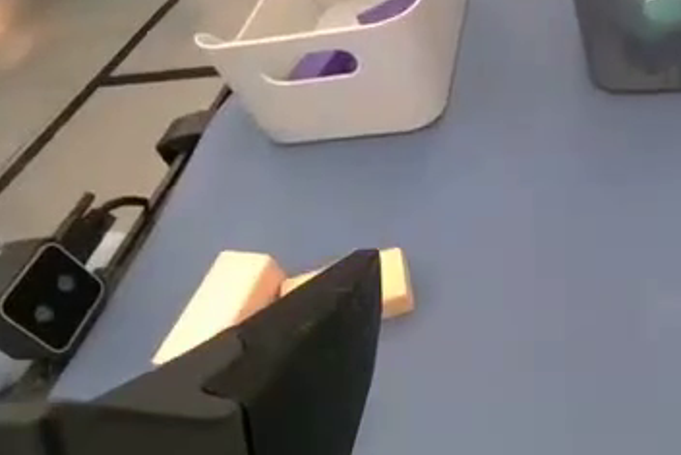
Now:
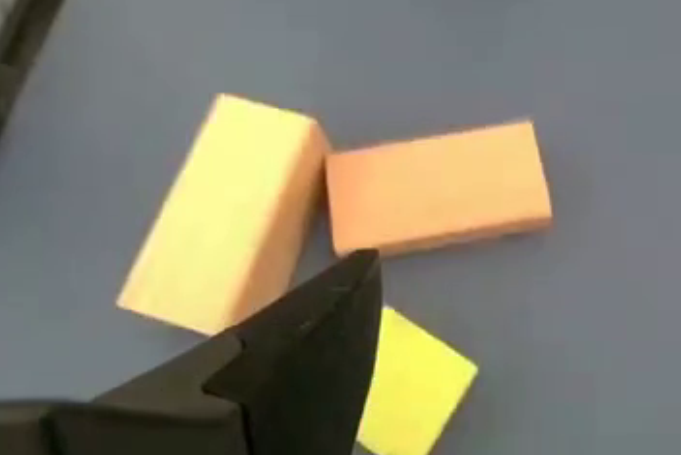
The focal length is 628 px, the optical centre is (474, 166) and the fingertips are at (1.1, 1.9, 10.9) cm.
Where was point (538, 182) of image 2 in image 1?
[400, 277]
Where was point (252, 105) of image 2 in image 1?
[237, 253]
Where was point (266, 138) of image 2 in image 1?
[243, 268]
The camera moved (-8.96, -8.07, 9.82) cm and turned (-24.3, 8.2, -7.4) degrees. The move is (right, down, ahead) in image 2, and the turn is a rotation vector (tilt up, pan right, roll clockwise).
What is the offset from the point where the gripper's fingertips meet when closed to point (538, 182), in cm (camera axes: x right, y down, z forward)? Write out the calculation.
Match in image 1: (400, 277)
Lens distortion: small
Corrected for the turn = (400, 277) rotated by (24.3, -8.2, 7.4) degrees = (307, -12)
Shift in x = 307 - 538 = -231 px
Pixels from centre = 307 - 474 = -167 px
Depth = (focal length * move right - pixels from centre * move ahead) / shift = (628 * (-8.96) - (-167) * 9.82) / (-231) = (-5626.88 - (-1639.94)) / (-231) = -3986.94 / (-231) = 17.3 cm
Right of the camera = (x - centre x) * depth / focal length = (538 - 474) * 17.3 / 628 = 1.8 cm
Down from the camera = (y - centre y) * depth / focal length = (182 - 166) * 17.3 / 628 = 0.4 cm
Offset = (right, down, depth) - fingertips = (1.8, 0.4, 17.3) - (1.1, 1.9, 10.9) = (0.7, -1.5, 6.4) cm
Between the fingers? no
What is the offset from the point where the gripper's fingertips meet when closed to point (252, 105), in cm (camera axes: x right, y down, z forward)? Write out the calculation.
Match in image 1: (237, 253)
Lens distortion: small
Corrected for the turn = (237, 253) rotated by (24.3, -8.2, 7.4) degrees = (121, -65)
Shift in y = -65 - 105 = -170 px
Pixels from centre = -65 - 166 = -231 px
Depth = (focal length * move down - pixels from centre * move ahead) / shift = (628 * (-8.07) - (-231) * 9.82) / (-170) = (-5067.96 - (-2268.42)) / (-170) = -2799.54 / (-170) = 16.5 cm
Right of the camera = (x - centre x) * depth / focal length = (252 - 474) * 16.5 / 628 = -5.8 cm
Down from the camera = (y - centre y) * depth / focal length = (105 - 166) * 16.5 / 628 = -1.6 cm
Offset = (right, down, depth) - fingertips = (-5.8, -1.6, 16.5) - (1.1, 1.9, 10.9) = (-6.9, -3.5, 5.6) cm
Between the fingers? no
